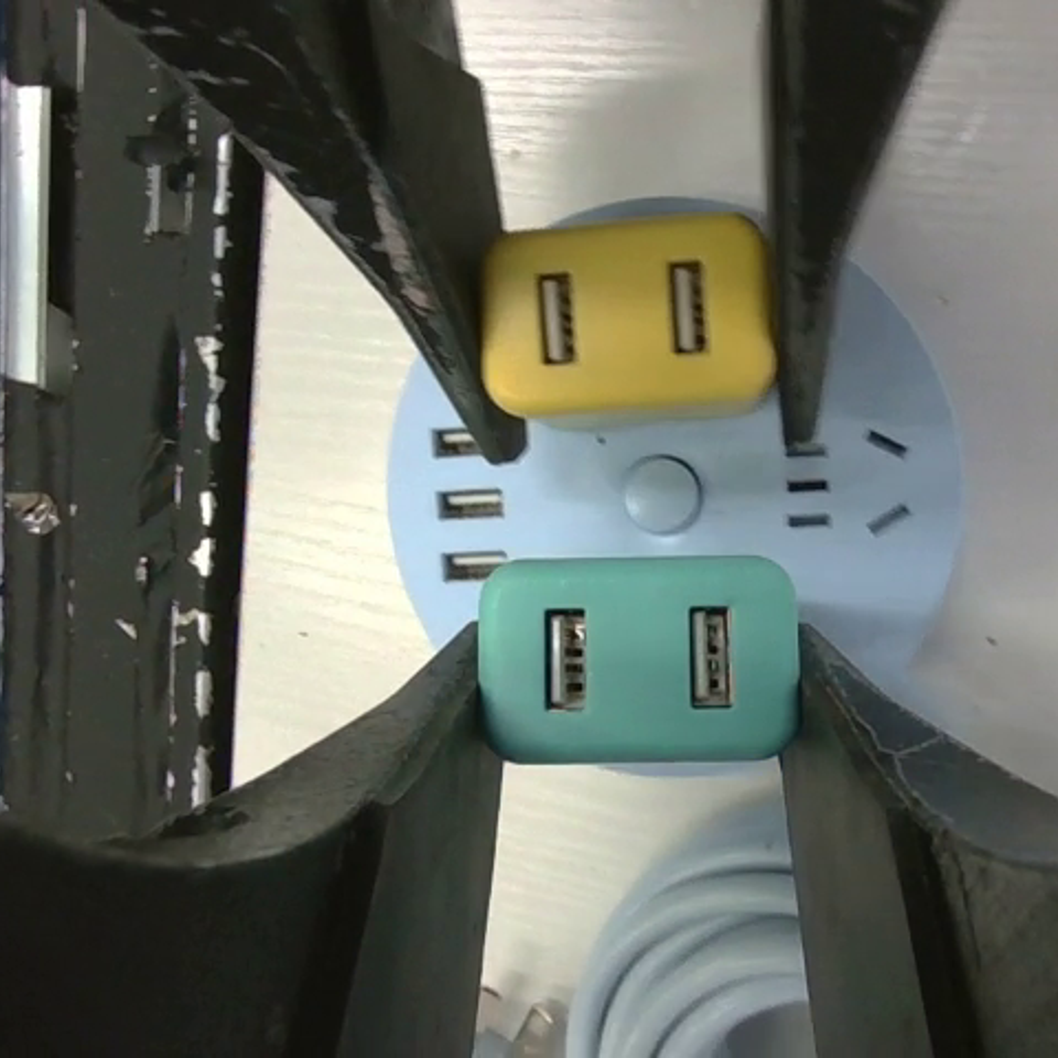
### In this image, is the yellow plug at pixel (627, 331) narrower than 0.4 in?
Nope.

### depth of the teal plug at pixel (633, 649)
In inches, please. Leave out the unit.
4.7

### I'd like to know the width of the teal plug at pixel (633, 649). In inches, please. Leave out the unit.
1.0

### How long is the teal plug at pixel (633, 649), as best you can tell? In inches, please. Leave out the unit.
1.6

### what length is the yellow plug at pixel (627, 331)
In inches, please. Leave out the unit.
1.5

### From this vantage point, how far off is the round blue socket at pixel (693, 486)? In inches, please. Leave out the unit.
6.9

